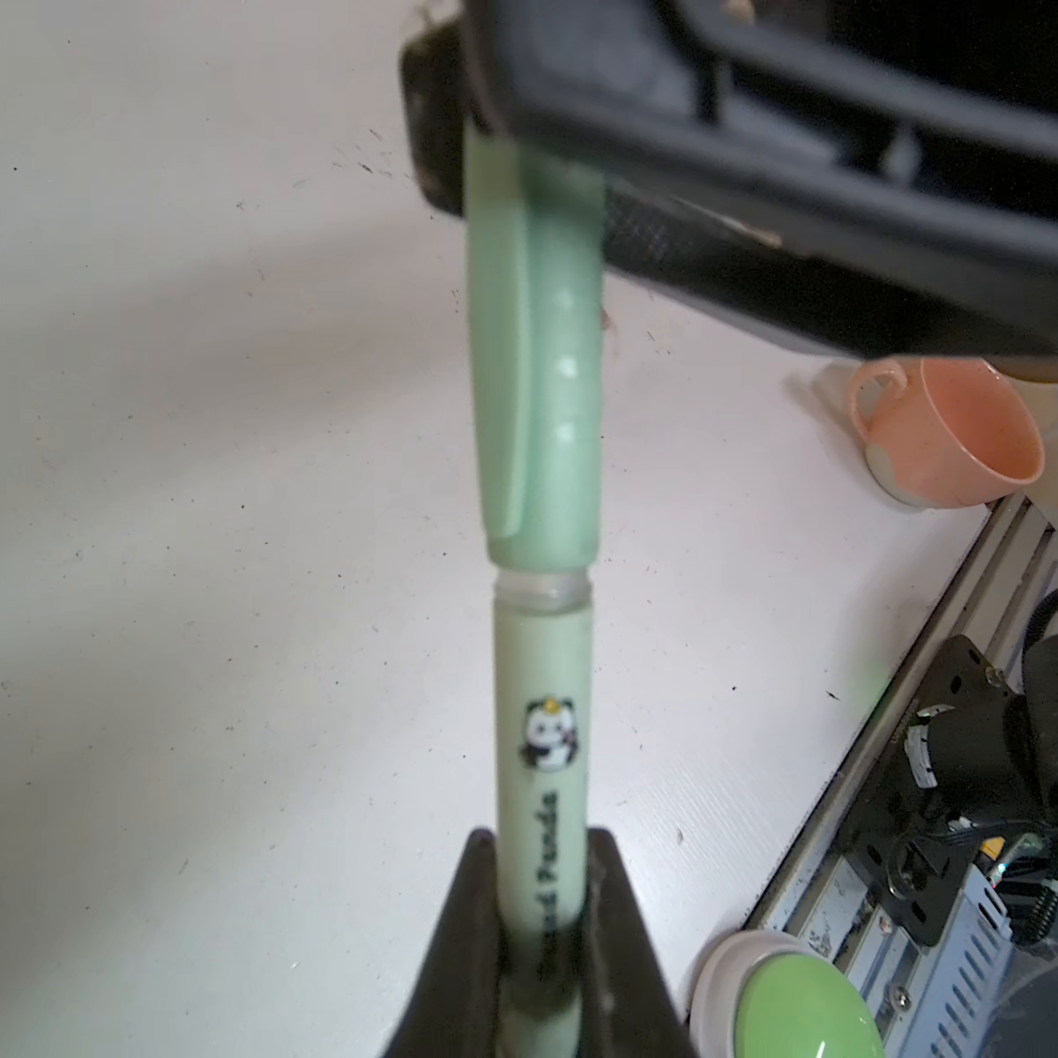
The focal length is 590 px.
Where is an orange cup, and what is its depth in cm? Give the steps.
Location: (951, 438)
Edge pixels: (859, 434), (1037, 430)
Size in pixels = √((1037 - 859)² + (434 - 430)²) = 178 px
True size ≈ 13.2 cm
Distance = focal length × true size / size in pixels = 590 × 13.2 / 178 = 43.8 cm
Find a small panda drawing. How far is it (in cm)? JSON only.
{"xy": [552, 725], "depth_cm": 6.6}
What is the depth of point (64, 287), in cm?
30.5
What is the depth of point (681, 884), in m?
0.295
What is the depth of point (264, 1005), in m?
0.221
